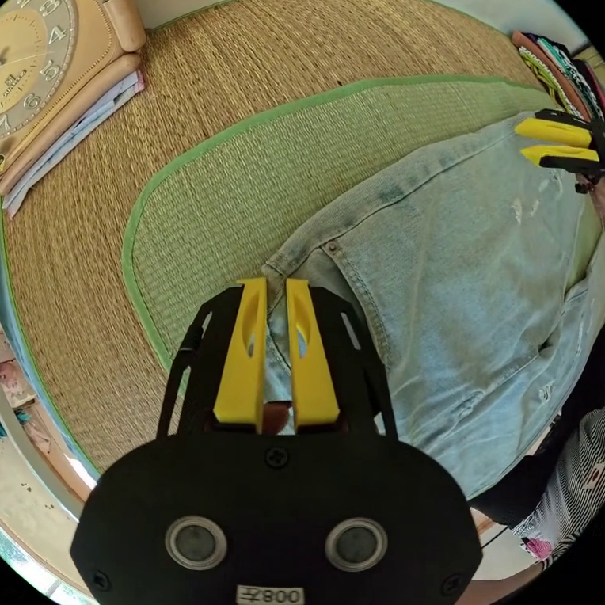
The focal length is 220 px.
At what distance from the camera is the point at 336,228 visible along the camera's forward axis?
0.133m

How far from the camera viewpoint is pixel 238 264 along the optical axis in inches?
5.08

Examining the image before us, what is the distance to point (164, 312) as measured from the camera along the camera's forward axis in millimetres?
125

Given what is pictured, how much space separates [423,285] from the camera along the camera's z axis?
0.494ft

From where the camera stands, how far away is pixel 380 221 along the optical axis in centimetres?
13.7

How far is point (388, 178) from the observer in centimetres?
13.3

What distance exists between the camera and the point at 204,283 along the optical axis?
127 mm

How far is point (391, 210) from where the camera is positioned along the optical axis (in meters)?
0.138
